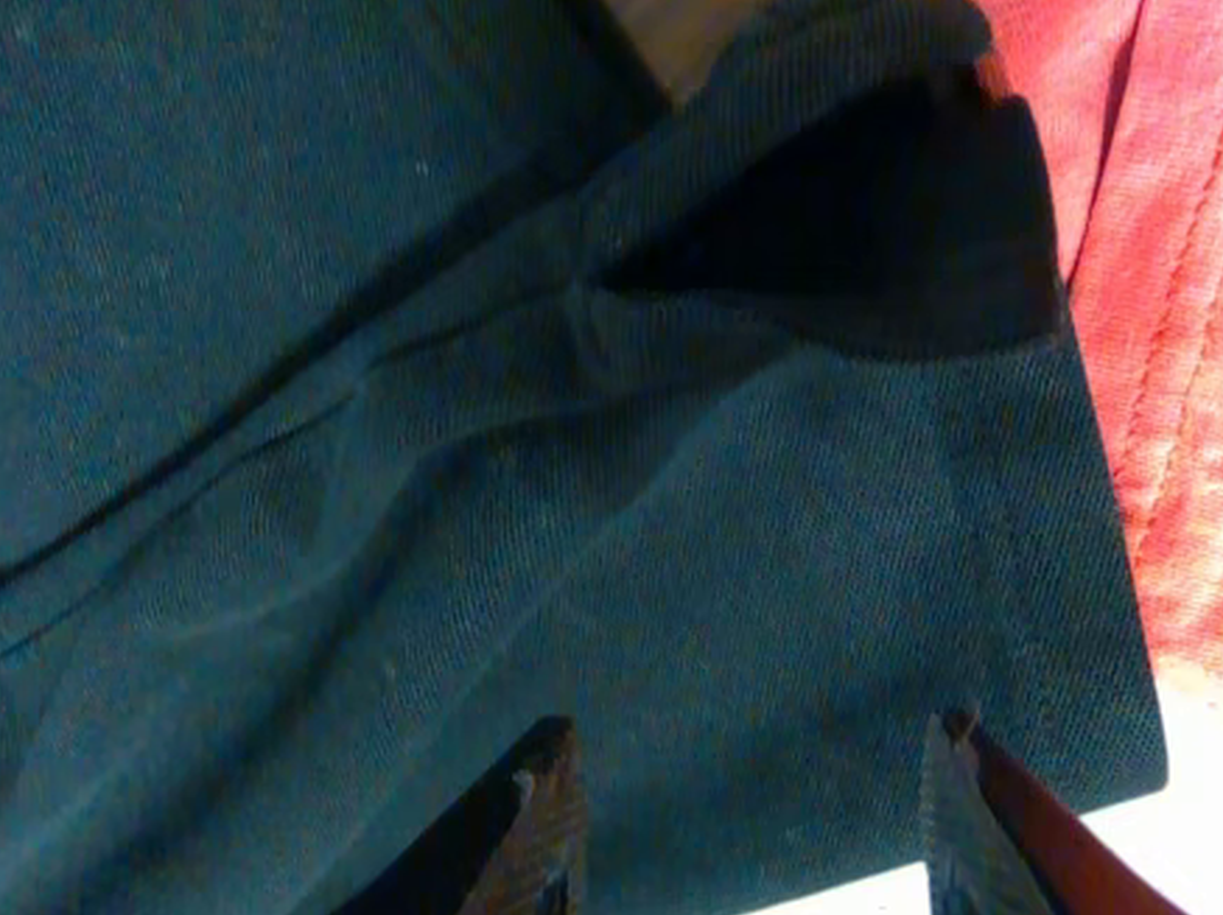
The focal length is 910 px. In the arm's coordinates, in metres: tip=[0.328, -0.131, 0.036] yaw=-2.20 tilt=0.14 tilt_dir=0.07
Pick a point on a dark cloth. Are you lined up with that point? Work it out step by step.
Dark cloth: pixel (664, 488)
Spot straight below the gripper: (774, 591)
Offset right in the picture ~ -0.016 m
Offset up in the picture ~ 0.017 m
Picture right, in the arm's axes = (cos(yaw), sin(yaw)) = (cos(-2.20), sin(-2.20)) = (-0.589, -0.808)
Picture up, in the arm's axes = (-sin(yaw), cos(yaw)) = (0.808, -0.589)
Move = offset right * picture right + offset up * picture up = -0.016 * (-0.589, -0.808) + 0.017 * (0.808, -0.589) = (0.023, 0.003) m
New position = tip + move = (0.328, -0.131) + (0.023, 0.003) = (0.351, -0.128) m
Distance to move = sqrt(0.023**2 + 0.003**2) = 0.023 m
Lined up (within 0.02 m)? 0.023 >= 0.02, so no
